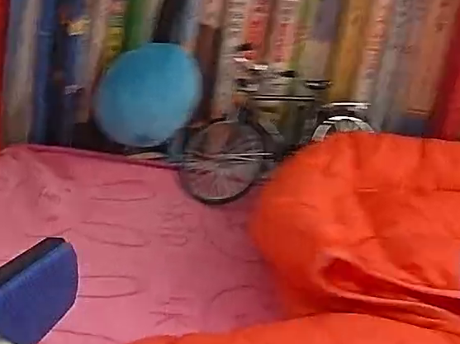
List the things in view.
blue ball, toy bicycle, orange puffy fabric, pink cloth, row of books

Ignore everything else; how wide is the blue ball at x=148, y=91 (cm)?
The real-world width of the blue ball at x=148, y=91 is close to 7.2 cm.

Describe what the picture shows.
A small model bicycle and a blue ball sit near a row of books, with a pink patterned cloth and a puffy orange item in front.

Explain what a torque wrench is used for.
A torque wrench is used to tighten bolts or nuts to a set torque.

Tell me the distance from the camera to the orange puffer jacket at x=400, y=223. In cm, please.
The distance between the camera and the orange puffer jacket at x=400, y=223 comes out to 37.2 cm.

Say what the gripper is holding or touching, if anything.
nothing that can be seen

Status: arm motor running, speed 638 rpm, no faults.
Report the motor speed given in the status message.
The motor speed is 638 rpm.

